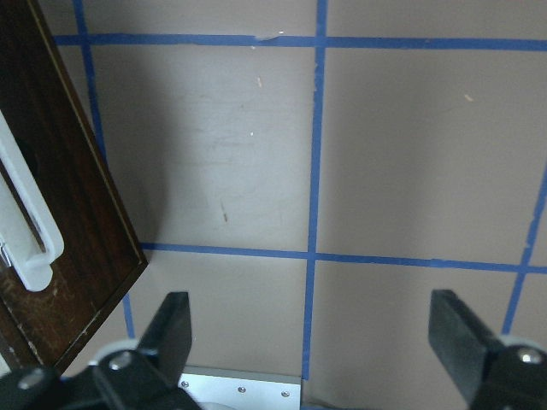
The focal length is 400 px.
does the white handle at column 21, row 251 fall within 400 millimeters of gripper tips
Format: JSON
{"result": true}
